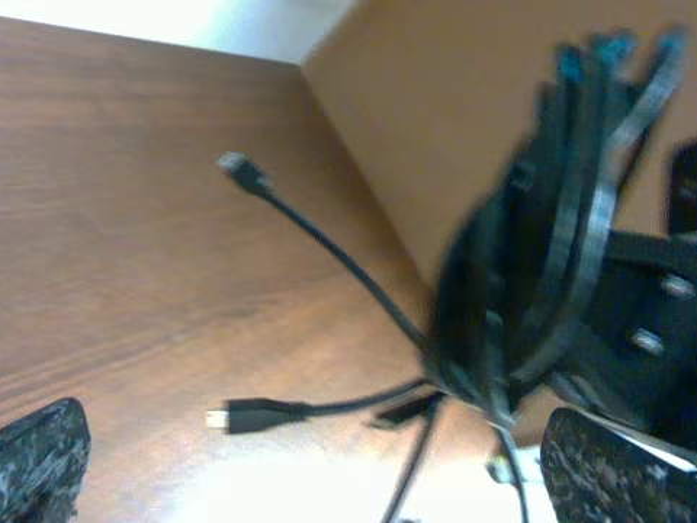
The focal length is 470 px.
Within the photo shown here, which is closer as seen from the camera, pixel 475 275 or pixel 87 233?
pixel 475 275

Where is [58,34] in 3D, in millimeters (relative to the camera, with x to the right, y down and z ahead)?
(-349, -274, 547)

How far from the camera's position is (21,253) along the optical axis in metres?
0.407

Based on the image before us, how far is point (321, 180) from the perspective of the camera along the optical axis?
31.77 inches

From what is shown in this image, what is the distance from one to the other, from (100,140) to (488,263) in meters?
0.505

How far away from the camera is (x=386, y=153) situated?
89.2 cm

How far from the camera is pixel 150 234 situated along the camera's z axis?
0.513 meters

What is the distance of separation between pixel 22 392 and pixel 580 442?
0.413 m

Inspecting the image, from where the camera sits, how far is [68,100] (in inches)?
20.24

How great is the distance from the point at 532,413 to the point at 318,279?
1.583ft

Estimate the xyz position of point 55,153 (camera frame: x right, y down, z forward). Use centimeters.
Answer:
(-30.6, -11.3, 47.5)

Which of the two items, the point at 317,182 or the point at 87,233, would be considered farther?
the point at 317,182

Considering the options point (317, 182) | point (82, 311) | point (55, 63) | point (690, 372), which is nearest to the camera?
point (690, 372)

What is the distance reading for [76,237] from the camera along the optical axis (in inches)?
17.70

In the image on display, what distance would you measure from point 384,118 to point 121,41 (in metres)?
0.456

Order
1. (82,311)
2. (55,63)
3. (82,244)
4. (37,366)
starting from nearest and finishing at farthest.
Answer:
(37,366), (82,311), (82,244), (55,63)

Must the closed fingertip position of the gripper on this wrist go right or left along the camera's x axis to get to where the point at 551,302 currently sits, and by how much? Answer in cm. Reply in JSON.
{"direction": "right", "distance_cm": 7.3}

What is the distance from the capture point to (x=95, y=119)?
52.9 cm

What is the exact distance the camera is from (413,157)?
86.7 centimetres

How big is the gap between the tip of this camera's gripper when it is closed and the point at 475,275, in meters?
0.095

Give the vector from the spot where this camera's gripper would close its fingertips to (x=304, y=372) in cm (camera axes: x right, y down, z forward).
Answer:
(-4.9, 10.3, 48.6)

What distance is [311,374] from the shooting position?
23.20 inches

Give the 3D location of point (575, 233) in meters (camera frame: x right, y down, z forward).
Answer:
(0.074, -0.009, 0.156)

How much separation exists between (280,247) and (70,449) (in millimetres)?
576

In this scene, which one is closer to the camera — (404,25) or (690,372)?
(690,372)

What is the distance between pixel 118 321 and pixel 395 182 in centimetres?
58.5

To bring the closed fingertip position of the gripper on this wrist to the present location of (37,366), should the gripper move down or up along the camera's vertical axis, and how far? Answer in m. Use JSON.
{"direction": "down", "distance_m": 0.054}
